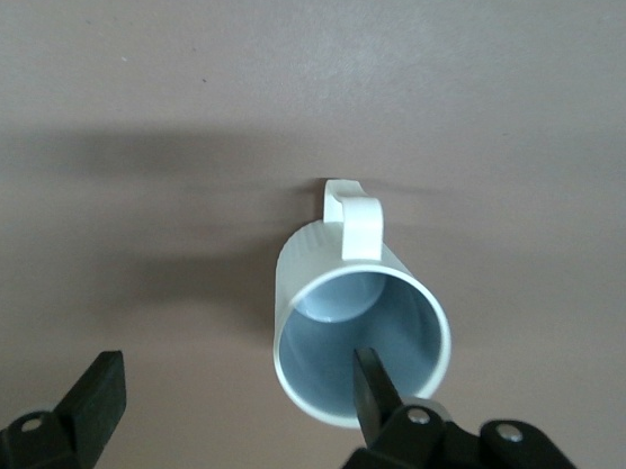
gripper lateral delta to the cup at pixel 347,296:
Right: 6 cm
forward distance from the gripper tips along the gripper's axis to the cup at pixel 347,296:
12 cm
